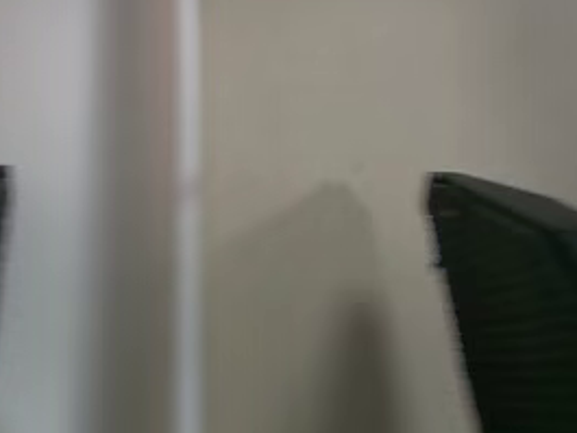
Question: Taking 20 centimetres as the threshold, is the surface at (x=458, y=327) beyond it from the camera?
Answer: no

